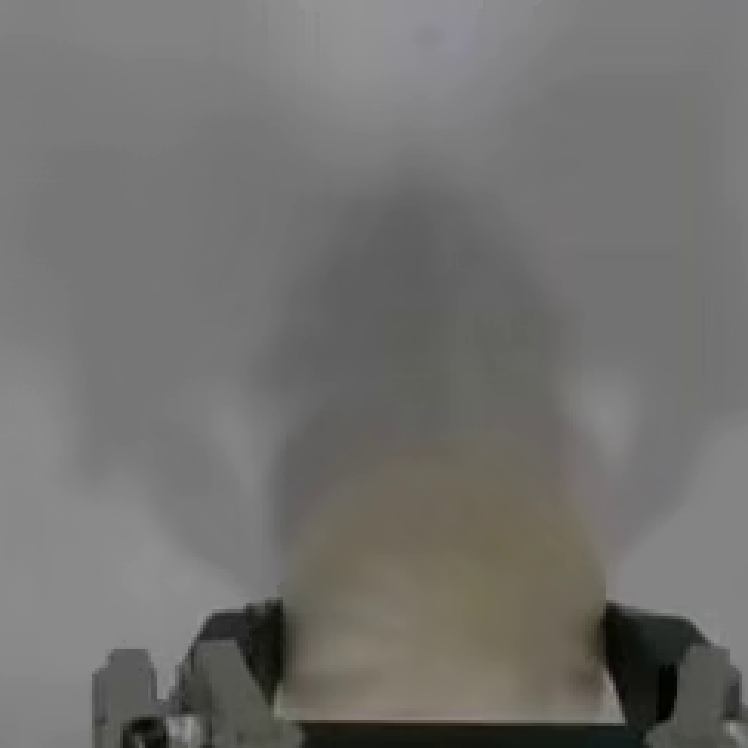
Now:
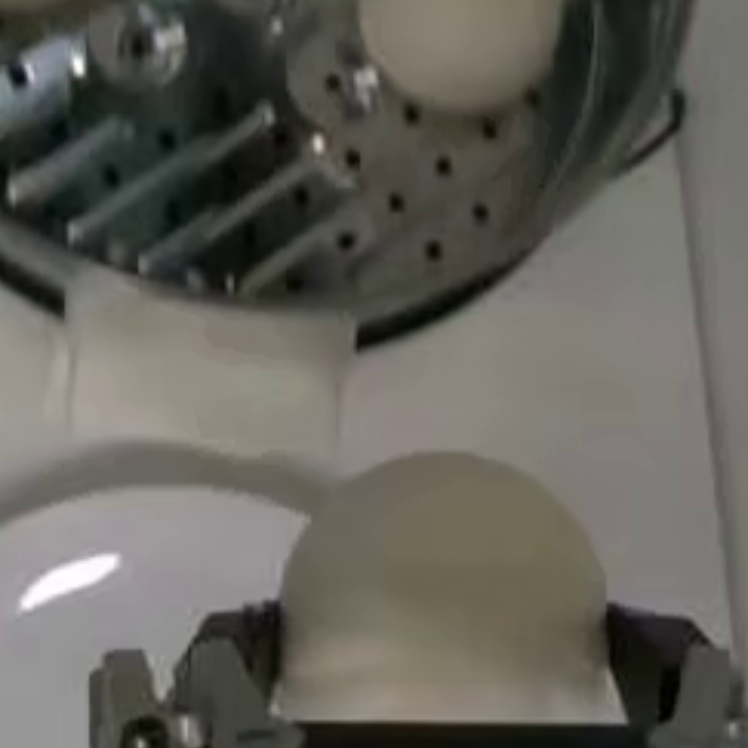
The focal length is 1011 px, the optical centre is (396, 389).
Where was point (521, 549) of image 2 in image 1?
moved
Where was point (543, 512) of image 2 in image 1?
moved
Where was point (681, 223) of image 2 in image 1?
out of view
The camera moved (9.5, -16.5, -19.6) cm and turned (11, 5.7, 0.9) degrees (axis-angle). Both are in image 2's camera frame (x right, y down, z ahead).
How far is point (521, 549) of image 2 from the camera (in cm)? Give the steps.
Match in image 1: it moved, so can't triangulate
Depth by eye ≈ 22.9 cm
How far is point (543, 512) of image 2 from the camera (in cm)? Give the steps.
Match in image 1: it moved, so can't triangulate
Depth by eye ≈ 23.4 cm
